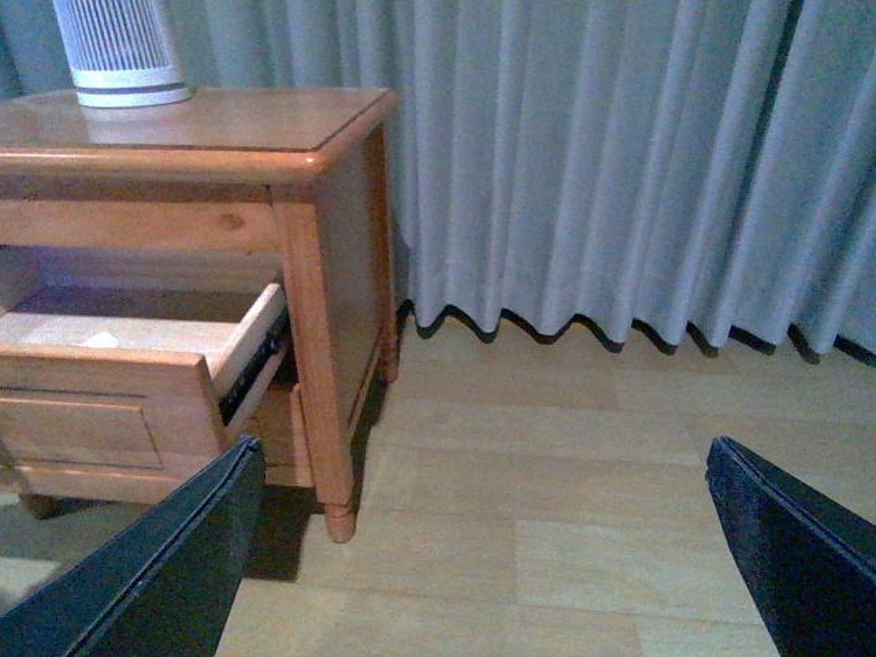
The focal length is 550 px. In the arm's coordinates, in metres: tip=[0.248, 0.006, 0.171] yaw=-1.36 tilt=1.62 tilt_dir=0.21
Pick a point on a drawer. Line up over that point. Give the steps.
Drawer: at (132, 383)
Spot straight below the gripper: below the picture
Gap right in the picture ≈ -0.228 m
Gap up in the picture ≈ 0.239 m
Picture right, in the arm's axes = (cos(yaw), sin(yaw)) = (cos(-1.36), sin(-1.36)) = (0.209, -0.978)
Picture up, in the arm's axes = (-sin(yaw), cos(yaw)) = (0.978, 0.209)
Move = gap right × picture right + gap up × picture up = -0.228 × (0.209, -0.978) + 0.239 × (0.978, 0.209) = (0.186, 0.273) m
Goal = tip + move = (0.248, 0.006) + (0.186, 0.273) = (0.434, 0.279) m
Length of the move = √(0.186² + 0.273²) = 0.330 m
Lined up already (within 0.02 m)? 0.330 ≥ 0.02, so no
